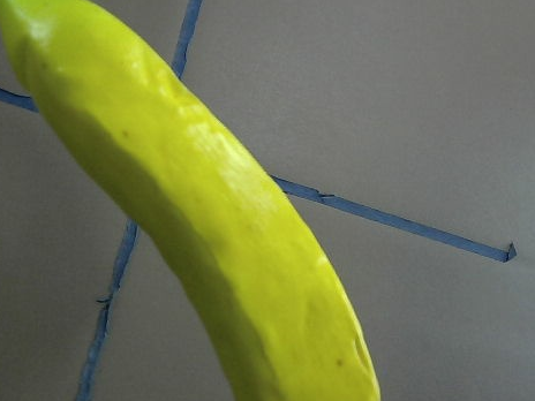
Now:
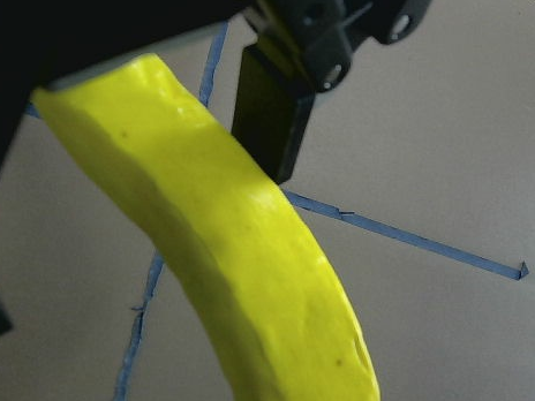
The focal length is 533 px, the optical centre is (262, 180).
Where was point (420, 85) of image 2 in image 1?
[408, 59]
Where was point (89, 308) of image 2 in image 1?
[51, 301]
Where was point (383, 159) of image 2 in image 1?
[367, 138]
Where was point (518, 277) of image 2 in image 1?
[505, 259]
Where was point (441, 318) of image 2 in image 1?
[423, 303]
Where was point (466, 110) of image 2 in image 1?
[456, 84]
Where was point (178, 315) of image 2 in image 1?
[146, 306]
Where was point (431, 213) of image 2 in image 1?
[416, 194]
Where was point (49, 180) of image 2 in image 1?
[7, 166]
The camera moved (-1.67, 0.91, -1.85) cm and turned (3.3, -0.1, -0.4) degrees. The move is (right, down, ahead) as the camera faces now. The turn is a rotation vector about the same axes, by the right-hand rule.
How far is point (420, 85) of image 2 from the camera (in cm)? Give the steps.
Same point in image 1: (408, 59)
Lens distortion: small
Without the rotation = (408, 59) rotated by (-3.3, 0.1, 0.4) degrees = (408, 92)
Disparity in x = 408 - 420 = -12 px
Pixels from centre = 408 - 262 = 146 px
Depth = (focal length * move right - pixels from centre * move ahead) / disparity = (533 * (-1.67) - 146 * (-1.85)) / (-12) = (-890.11 - (-270.1)) / (-12) = -620.01 / (-12) = 51.7 cm
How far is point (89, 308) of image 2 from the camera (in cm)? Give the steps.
Same point in image 1: (51, 301)
Lens distortion: small
Without the rotation = (51, 301) rotated by (-3.3, 0.1, 0.4) degrees = (48, 332)
Disparity in x = 48 - 89 = -41 px
Pixels from centre = 48 - 262 = -214 px
Depth = (focal length * move right - pixels from centre * move ahead) / disparity = (533 * (-1.67) - (-214) * (-1.85)) / (-41) = (-890.11 - 395.9) / (-41) = -1286.01 / (-41) = 31.4 cm
